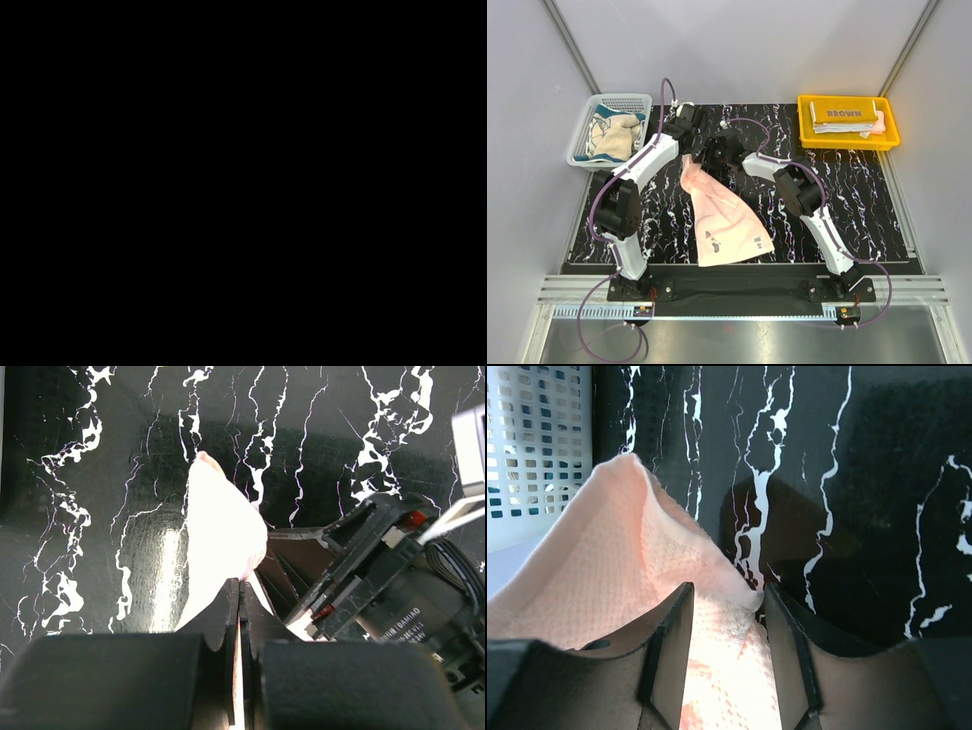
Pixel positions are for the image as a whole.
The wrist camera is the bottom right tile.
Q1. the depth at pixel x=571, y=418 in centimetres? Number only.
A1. 26.6

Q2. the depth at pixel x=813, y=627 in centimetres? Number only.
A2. 8.8

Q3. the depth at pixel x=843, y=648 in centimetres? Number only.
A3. 6.8

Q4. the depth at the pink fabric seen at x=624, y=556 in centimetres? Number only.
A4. 15.7

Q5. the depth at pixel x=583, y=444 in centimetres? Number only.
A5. 28.3

